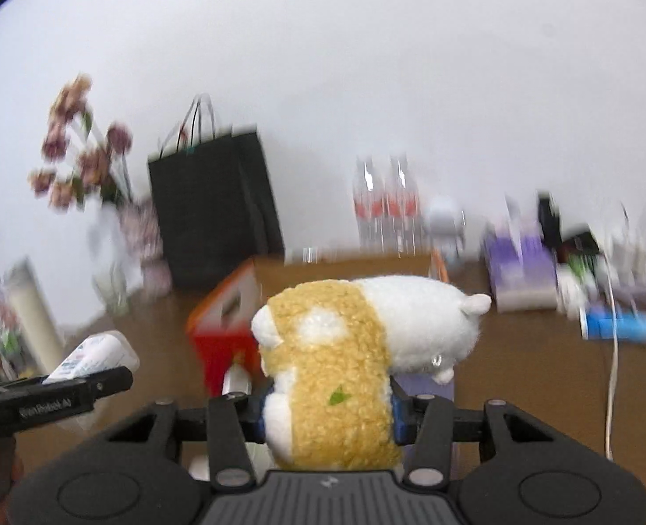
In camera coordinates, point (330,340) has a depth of 11.3 centimetres.
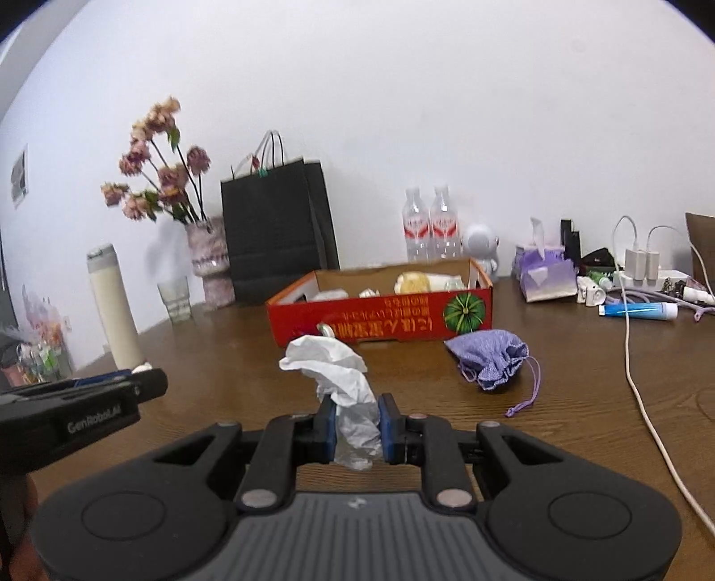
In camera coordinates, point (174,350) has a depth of 57.0 centimetres.
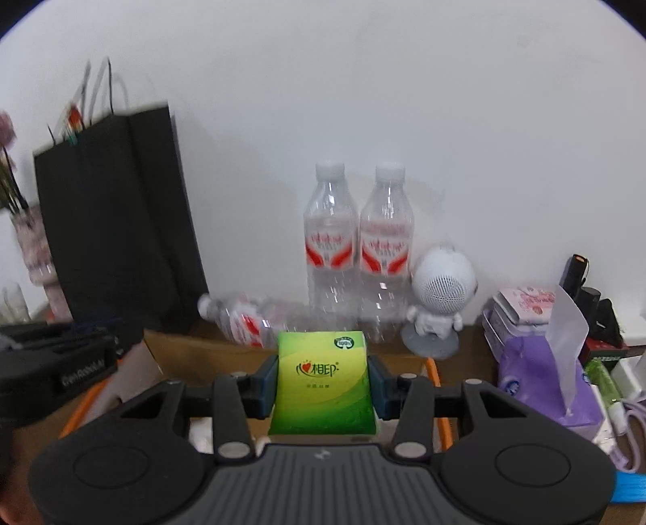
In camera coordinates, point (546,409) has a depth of 20.1 centimetres.
